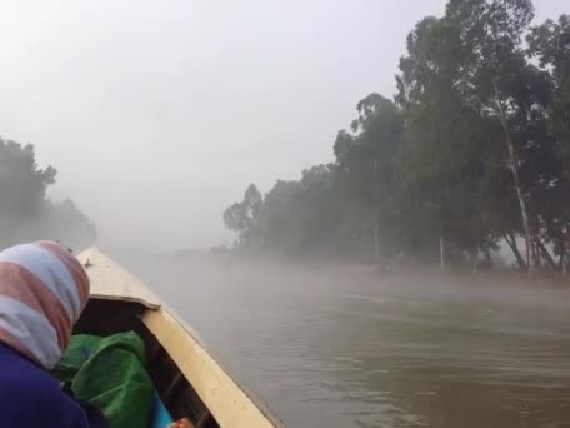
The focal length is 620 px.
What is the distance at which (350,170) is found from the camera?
33030 millimetres

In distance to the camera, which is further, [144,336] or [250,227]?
[250,227]

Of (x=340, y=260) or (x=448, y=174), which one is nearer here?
(x=448, y=174)

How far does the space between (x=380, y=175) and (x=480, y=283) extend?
9.64 metres

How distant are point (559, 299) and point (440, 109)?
7.85m

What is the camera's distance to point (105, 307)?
418cm

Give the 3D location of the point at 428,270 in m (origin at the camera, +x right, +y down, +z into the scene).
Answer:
(7.04, 2.80, 30.35)

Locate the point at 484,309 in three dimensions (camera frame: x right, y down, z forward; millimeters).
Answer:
(4800, 2302, 14868)

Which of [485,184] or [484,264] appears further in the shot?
[484,264]

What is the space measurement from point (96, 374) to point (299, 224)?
4833cm

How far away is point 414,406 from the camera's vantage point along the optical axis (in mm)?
5795

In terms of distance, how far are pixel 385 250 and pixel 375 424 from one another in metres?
32.4

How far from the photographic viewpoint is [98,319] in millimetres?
4173

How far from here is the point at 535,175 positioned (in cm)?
2257

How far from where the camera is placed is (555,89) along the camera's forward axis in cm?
1987

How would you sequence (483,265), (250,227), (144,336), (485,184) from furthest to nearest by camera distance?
(250,227), (483,265), (485,184), (144,336)

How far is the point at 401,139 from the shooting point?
29.1 metres

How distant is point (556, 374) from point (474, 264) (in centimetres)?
2198

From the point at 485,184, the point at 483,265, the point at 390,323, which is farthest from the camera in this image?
the point at 483,265

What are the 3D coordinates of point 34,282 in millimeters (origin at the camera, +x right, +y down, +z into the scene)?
(-638, 173, 1562)

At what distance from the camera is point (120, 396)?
231 cm

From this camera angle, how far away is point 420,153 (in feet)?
75.4

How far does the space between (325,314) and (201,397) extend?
11.9 meters
